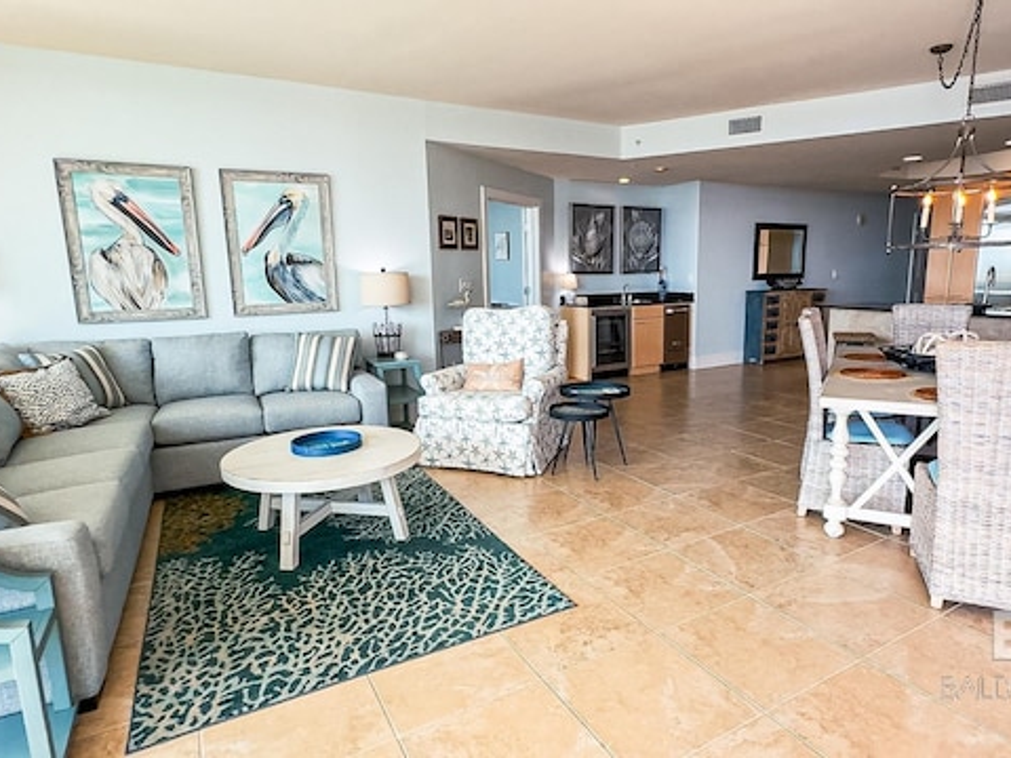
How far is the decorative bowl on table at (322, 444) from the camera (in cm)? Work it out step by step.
Endpoints: (290, 448), (362, 437)
Physical span: about 36.0 cm
Span in pixels = sqrt((362 - 290)^2 + (448 - 437)^2) = 73 px
Focal length: about 620 px
Depth = focal length * physical span / span in pixels = 620 * 36.0 / 73 = 305.8 cm
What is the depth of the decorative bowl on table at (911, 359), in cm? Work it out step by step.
Endpoints: (881, 349), (935, 367)
Physical span: about 32.2 cm
Span in pixels = sqrt((935 - 881)^2 + (367 - 349)^2) = 57 px
Depth = focal length * physical span / span in pixels = 620 * 32.2 / 57 = 350.2 cm
